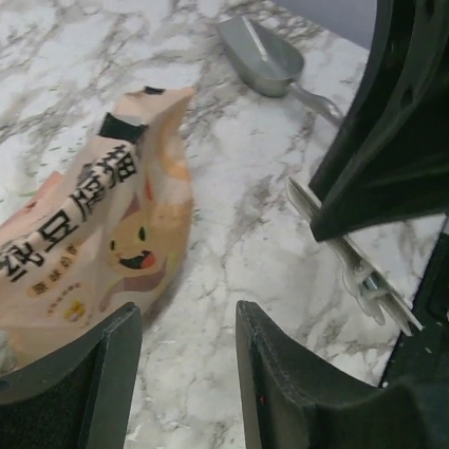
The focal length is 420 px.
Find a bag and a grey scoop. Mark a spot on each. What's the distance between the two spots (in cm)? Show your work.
Bag: at (96, 242), depth ≈ 29.1 cm
Grey scoop: at (268, 63), depth ≈ 58.1 cm
Difference in the image plane ≈ 31.0 cm
Depth difference = 58.1 − 29.1 = 29.0 cm
Total distance = √(difference in the image plane² + depth difference²) = √(31.0² + 29.0²) = 42.4 cm
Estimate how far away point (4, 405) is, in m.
0.06
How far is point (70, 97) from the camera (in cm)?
51.8
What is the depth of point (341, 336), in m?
0.42
